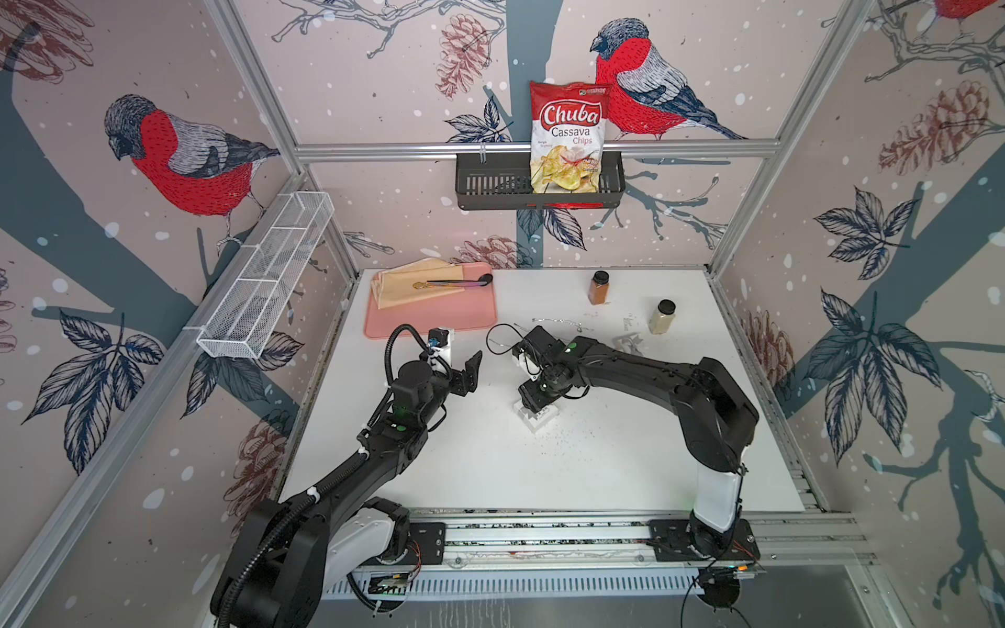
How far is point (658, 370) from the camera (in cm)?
55.5
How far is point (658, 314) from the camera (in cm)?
100.9
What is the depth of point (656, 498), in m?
0.811
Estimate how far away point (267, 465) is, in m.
0.855
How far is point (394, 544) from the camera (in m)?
0.654
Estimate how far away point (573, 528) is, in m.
0.777
